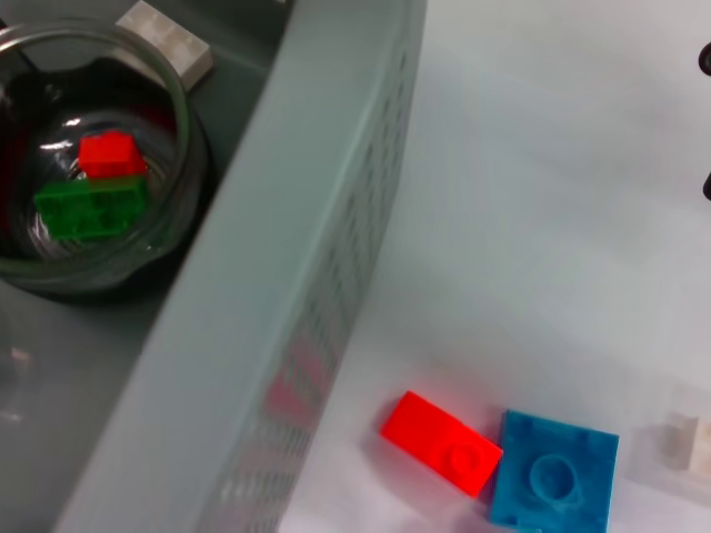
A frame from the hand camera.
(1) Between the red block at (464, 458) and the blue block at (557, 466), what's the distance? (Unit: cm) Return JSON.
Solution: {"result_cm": 2.8}
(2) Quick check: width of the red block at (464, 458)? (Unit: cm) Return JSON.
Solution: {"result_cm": 1.5}
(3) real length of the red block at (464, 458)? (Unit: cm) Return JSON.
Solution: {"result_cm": 3.2}
